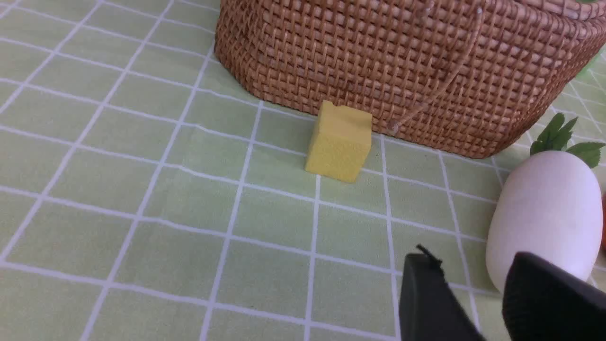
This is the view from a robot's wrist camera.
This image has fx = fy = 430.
less depth (the point at [492, 295] vs the point at [48, 241]): the point at [48, 241]
less depth (the point at [129, 30] vs the point at [385, 318]): the point at [385, 318]
less depth (the point at [468, 244] vs the radish seen at [545, 217]): the radish seen at [545, 217]
the point at [373, 265] depth from viewpoint: 24.9 centimetres
line length the radish seen at [545, 217] to the point at [468, 244]: 5.7 centimetres
the point at [539, 194] distance from lens: 25.4 centimetres
